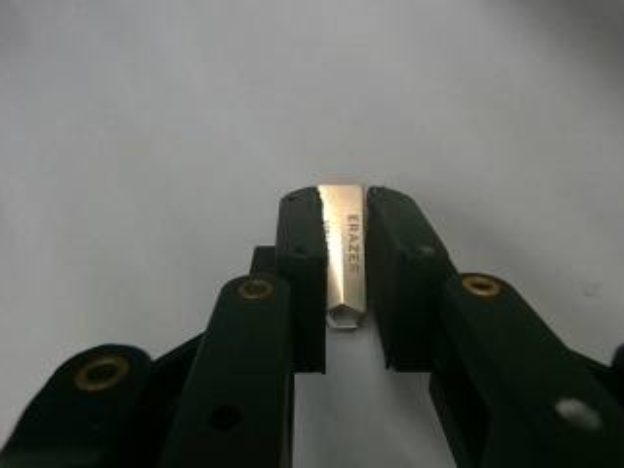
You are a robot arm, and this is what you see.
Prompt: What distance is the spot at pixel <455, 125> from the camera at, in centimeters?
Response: I'd say 12 centimeters.

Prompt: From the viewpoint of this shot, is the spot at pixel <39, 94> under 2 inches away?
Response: no

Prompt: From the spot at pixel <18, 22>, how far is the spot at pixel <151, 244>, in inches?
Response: Around 4 inches, point to point.

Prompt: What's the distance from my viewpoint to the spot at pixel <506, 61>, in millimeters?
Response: Approximately 121 millimeters.

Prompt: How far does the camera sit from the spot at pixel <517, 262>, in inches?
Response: 4 inches.

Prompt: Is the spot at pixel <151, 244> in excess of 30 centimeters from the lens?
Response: no

